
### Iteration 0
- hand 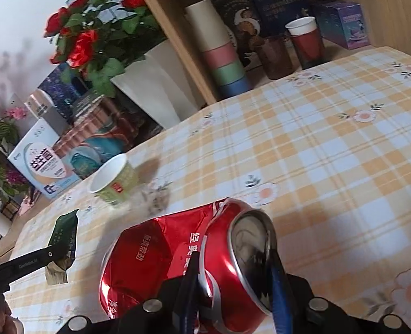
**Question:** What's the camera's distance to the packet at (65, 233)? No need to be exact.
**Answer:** 0.27m


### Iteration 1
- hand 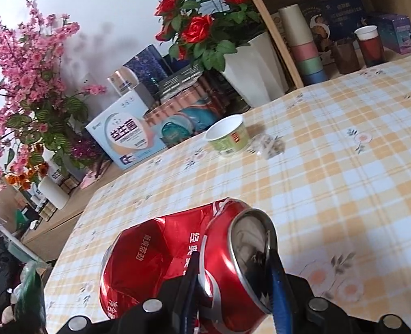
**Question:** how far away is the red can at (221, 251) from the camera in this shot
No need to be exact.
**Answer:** 0.09m

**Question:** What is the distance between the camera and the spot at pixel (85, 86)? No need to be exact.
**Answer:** 1.01m

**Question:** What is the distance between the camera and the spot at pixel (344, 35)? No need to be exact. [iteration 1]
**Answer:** 0.67m


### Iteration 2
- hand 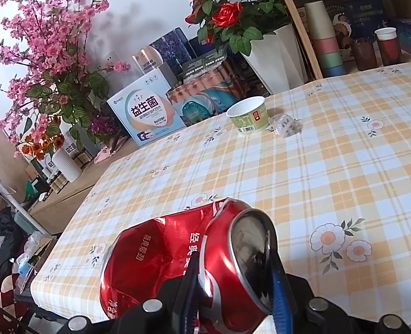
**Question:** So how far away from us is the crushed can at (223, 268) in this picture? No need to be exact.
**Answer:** 0.09m

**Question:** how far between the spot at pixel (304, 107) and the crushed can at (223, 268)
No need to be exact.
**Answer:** 0.49m

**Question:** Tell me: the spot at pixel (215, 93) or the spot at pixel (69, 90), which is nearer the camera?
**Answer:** the spot at pixel (215, 93)

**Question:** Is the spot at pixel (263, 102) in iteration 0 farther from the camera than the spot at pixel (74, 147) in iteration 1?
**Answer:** no

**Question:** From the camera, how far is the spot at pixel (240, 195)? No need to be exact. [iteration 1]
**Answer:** 0.39m


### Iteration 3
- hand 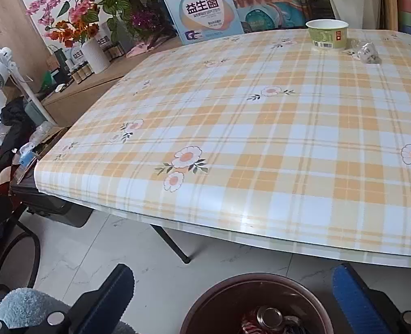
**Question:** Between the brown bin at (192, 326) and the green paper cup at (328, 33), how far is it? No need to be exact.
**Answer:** 0.59m

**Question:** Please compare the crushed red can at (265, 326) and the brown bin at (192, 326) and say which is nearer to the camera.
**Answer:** the brown bin

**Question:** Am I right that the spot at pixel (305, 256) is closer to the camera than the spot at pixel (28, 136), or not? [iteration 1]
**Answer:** yes

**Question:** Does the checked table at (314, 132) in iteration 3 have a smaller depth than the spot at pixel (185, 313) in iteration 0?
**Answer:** no

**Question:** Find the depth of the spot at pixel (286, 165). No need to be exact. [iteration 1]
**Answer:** 0.38m

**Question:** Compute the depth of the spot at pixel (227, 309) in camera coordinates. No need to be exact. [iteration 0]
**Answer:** 0.09m

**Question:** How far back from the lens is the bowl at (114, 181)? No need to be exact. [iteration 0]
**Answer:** 0.36m

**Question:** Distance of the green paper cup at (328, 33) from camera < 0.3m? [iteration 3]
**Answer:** no

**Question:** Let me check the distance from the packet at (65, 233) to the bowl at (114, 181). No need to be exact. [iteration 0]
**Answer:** 0.12m

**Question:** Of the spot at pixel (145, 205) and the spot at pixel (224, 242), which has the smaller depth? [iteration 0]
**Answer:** the spot at pixel (224, 242)

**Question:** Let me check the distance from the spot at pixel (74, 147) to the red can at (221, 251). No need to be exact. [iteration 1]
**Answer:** 1.24m

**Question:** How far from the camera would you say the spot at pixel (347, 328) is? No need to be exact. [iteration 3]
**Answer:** 0.45m

